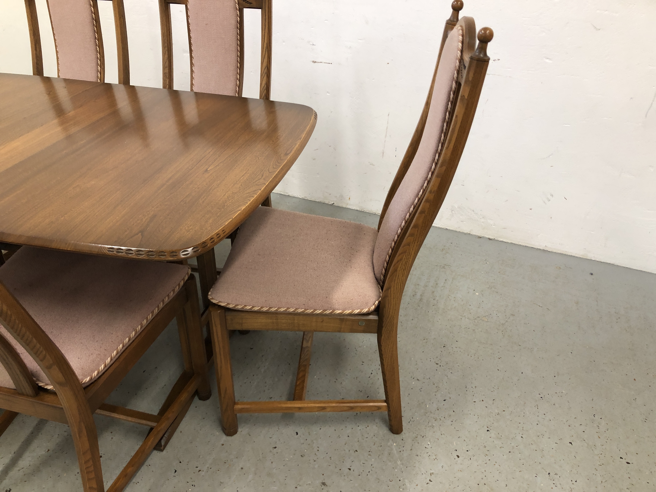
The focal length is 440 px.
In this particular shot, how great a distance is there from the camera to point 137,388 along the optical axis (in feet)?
4.51

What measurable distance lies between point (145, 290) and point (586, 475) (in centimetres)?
126

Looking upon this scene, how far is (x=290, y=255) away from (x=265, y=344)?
531 mm

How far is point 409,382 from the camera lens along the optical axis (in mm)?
1443

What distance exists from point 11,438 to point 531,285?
1.91 metres

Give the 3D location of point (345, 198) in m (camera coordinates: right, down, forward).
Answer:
(0.09, -0.25, 2.35)

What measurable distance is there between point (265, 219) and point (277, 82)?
1.10 m

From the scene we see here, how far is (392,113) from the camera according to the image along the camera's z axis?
6.70ft

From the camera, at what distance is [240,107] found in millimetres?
1397

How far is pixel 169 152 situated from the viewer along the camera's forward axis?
1096mm

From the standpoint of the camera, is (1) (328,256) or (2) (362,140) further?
(2) (362,140)

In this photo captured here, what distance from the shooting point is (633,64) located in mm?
1688

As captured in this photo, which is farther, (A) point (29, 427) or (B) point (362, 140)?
(B) point (362, 140)

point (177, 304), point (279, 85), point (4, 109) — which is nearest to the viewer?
point (177, 304)

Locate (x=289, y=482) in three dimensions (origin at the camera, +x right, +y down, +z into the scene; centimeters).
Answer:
(-10, 62, 116)

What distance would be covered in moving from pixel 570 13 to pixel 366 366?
4.95 ft

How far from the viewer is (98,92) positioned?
1.47 meters

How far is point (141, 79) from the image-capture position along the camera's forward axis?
93.0 inches

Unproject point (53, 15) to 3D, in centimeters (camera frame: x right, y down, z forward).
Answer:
(-103, -87, 167)

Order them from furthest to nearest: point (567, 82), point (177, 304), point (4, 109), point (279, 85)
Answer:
1. point (279, 85)
2. point (567, 82)
3. point (4, 109)
4. point (177, 304)

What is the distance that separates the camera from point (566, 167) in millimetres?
1940

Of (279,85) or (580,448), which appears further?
(279,85)

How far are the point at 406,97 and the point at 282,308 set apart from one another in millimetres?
1333
